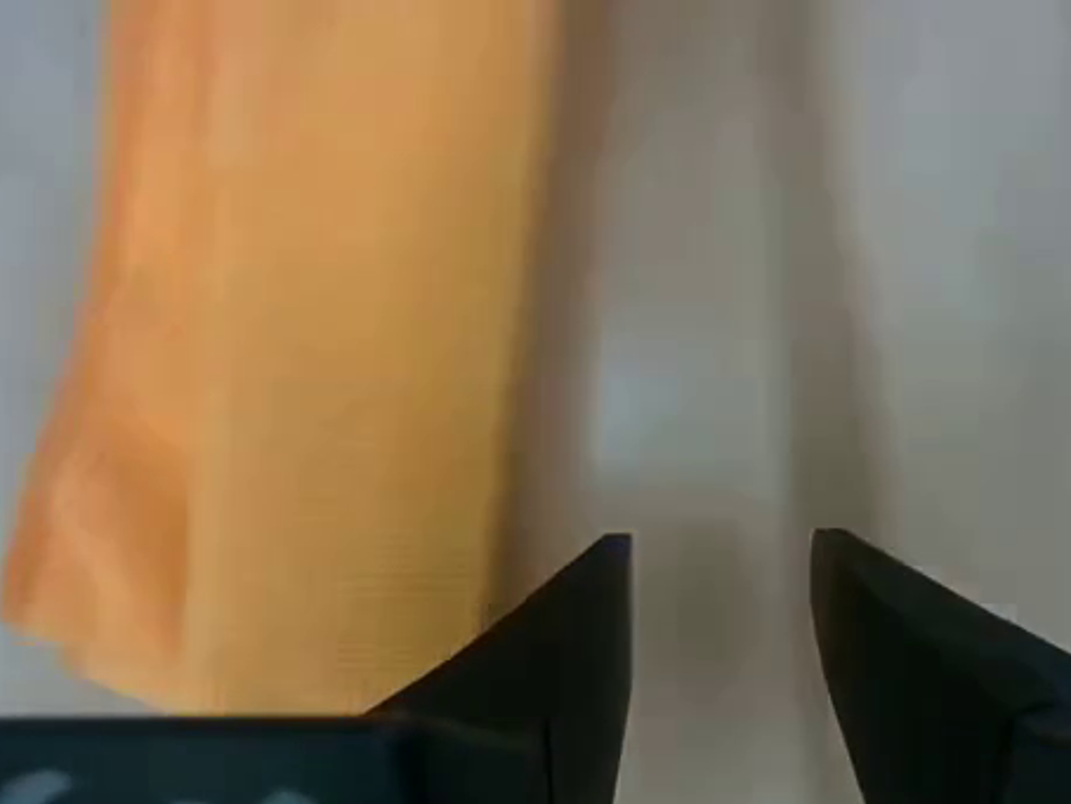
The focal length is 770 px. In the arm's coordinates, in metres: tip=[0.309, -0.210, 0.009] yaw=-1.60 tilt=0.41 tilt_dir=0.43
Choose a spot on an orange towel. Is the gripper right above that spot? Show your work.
Orange towel: at (274, 161)
Where the gripper would land: (727, 549)
Error right in the picture ≈ -0.077 m
Error up in the picture ≈ 0.068 m
Picture right, in the arm's axes = (cos(yaw), sin(yaw)) = (cos(-1.60), sin(-1.60)) = (-0.029, -1.000)
Picture up, in the arm's axes = (-sin(yaw), cos(yaw)) = (1.000, -0.029)
Move = error right · picture right + error up · picture up = -0.077 · (-0.029, -1.000) + 0.068 · (1.000, -0.029) = (0.070, 0.075) m
New position = tip + move = (0.309, -0.210) + (0.070, 0.075) = (0.379, -0.135) m
Length of the move = √(0.070² + 0.075²) = 0.103 m
Lined up (within 0.02 m)? 0.103 ≥ 0.02, so no
